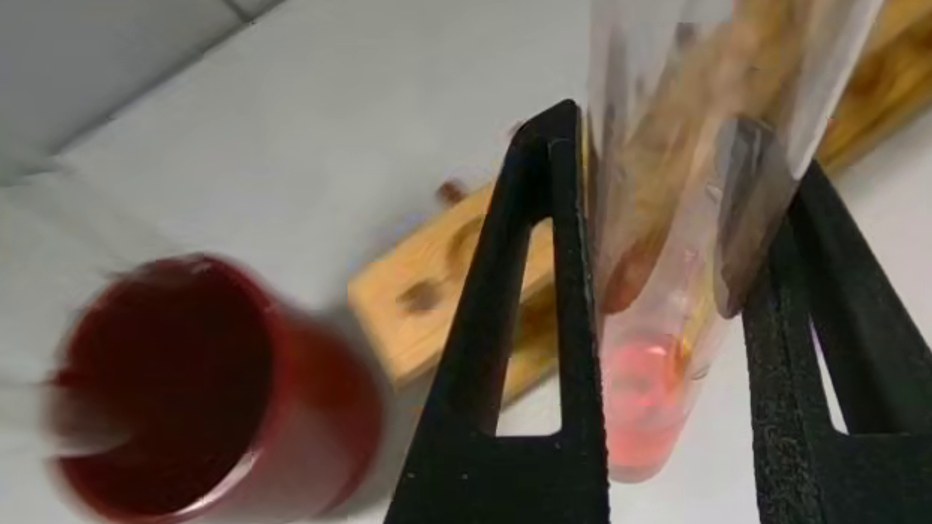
Q1. 70 millimetres of clearance, enough for the red cup?
1: Yes 2: No
A1. 2

Q2. Distance of the red cup from the lens?
1: 343 millimetres 2: 651 millimetres 3: 181 millimetres
A2. 1

